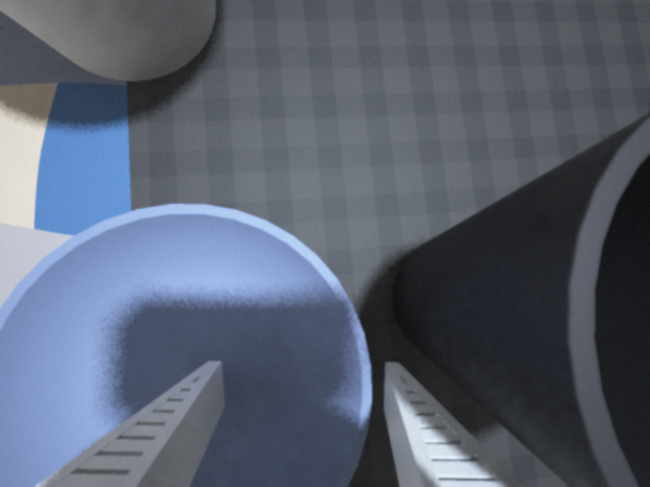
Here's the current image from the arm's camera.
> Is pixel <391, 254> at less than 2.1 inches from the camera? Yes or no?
no
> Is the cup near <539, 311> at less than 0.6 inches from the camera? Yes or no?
no
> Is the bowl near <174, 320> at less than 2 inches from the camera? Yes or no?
no
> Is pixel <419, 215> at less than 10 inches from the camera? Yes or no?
yes
